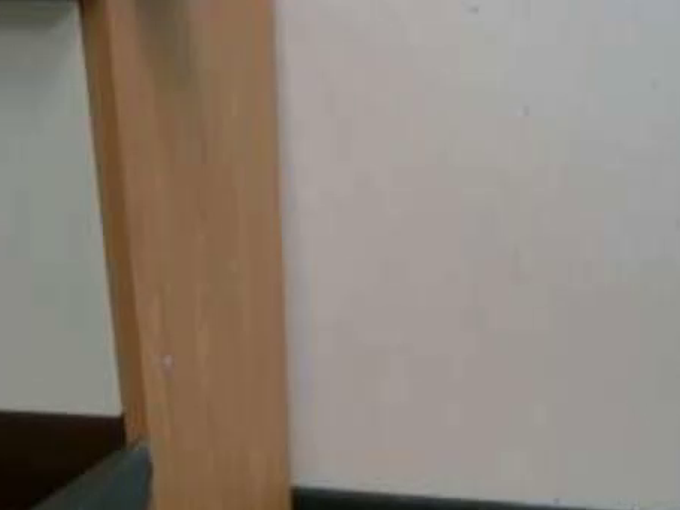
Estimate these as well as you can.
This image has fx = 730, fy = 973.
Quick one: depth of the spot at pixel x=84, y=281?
0.355 meters

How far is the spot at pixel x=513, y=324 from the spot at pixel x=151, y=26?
0.408 meters

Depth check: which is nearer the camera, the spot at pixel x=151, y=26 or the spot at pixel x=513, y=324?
the spot at pixel x=151, y=26

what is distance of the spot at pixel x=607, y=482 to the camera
0.690 meters

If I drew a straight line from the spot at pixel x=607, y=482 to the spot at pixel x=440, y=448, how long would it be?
0.168 meters

